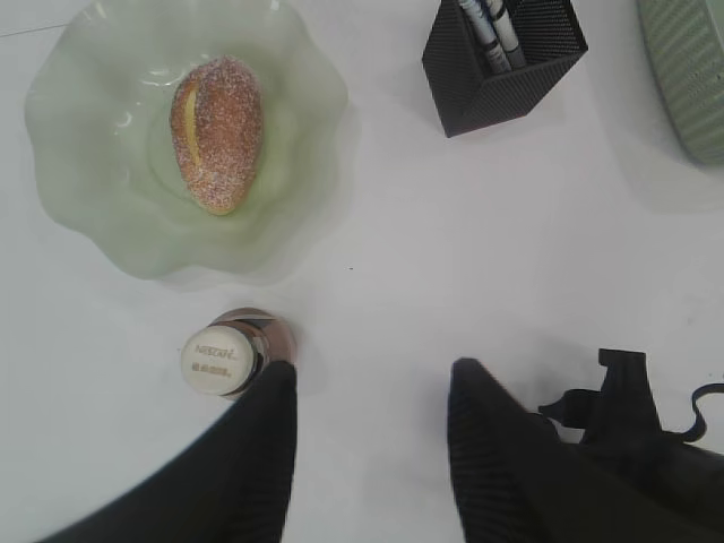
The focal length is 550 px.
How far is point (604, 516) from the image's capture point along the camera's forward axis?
0.065m

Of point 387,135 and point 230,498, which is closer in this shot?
point 230,498

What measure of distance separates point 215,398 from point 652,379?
0.336 metres

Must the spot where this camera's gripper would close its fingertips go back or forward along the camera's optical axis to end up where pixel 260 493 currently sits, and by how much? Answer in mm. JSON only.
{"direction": "back", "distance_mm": 33}

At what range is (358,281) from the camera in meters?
0.436

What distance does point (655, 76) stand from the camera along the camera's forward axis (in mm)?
474

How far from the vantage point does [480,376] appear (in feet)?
0.359

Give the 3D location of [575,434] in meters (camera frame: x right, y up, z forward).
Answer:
(0.162, -0.139, 0.428)

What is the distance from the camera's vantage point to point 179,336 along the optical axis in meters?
0.422

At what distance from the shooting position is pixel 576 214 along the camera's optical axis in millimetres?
454

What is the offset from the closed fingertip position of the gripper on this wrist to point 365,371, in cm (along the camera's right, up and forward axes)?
(0.0, -5.9, 30.6)

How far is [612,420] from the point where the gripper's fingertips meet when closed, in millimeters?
254

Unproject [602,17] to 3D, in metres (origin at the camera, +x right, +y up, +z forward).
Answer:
(0.205, 0.202, 0.480)

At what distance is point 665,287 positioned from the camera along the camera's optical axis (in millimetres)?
449

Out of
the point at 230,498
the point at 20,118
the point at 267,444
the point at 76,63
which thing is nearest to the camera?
the point at 230,498

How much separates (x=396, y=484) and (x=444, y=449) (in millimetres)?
44

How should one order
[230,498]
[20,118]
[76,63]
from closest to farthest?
[230,498] < [76,63] < [20,118]

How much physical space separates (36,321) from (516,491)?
43.4cm

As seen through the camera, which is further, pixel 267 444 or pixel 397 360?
pixel 397 360

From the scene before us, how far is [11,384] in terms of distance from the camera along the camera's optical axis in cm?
41.2

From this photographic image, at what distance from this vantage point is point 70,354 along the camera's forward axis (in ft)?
1.366

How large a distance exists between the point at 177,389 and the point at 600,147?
0.387 meters

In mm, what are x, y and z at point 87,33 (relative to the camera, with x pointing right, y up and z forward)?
(-195, 156, 399)

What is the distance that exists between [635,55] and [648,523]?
1.635ft

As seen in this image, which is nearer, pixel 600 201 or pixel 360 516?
pixel 360 516

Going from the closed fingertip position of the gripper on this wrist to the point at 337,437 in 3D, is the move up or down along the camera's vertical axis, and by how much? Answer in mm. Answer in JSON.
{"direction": "down", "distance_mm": 106}

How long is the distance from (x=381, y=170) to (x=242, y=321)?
0.193 meters
